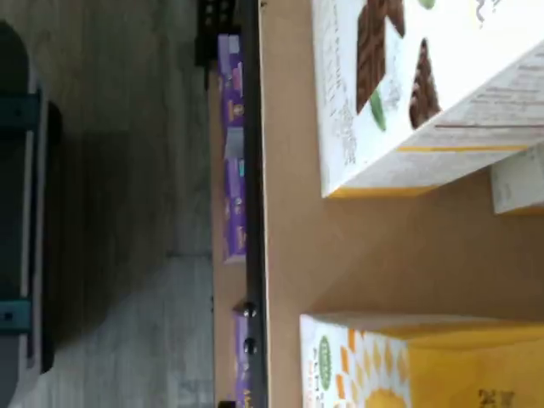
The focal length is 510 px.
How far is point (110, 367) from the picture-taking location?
0.926 m

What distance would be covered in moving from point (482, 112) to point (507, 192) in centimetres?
14.4

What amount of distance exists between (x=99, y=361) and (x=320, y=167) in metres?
0.796

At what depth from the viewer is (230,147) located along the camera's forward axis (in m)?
0.846

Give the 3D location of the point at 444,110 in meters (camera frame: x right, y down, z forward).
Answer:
(0.044, -0.027, 0.137)

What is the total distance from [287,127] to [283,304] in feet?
0.301

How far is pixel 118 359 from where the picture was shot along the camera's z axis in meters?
0.930

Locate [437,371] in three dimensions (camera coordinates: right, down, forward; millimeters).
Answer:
(37, 37, 120)

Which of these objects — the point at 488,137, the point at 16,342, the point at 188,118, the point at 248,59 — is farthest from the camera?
the point at 188,118

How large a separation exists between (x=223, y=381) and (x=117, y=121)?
527mm

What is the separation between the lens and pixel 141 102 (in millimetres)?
1013

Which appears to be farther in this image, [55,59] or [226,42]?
[55,59]

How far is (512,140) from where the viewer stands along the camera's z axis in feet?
0.553

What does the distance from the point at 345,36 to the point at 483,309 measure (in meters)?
0.157

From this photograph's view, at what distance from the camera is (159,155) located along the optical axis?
1002 mm

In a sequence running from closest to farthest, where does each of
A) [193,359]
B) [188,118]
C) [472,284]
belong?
1. [472,284]
2. [193,359]
3. [188,118]

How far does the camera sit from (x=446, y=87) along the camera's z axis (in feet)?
0.437

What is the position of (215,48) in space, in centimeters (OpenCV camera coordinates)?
(-11.6, -30.0, 93.5)

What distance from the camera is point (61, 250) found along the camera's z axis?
943 mm

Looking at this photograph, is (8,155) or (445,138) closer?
(445,138)

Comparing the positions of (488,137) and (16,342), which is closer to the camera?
(488,137)

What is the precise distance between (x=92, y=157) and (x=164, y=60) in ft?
0.796

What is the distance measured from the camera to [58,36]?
1.007 m
